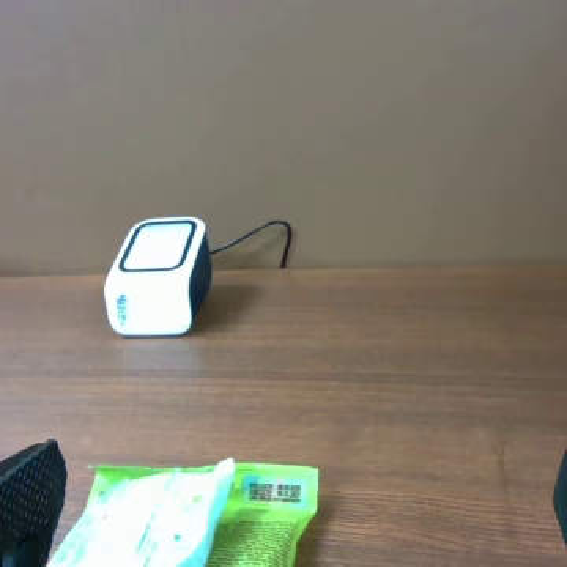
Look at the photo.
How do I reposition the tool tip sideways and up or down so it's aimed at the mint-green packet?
Left by 0.9 inches / down by 6.7 inches.
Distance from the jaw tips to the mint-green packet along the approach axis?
5.6 inches.
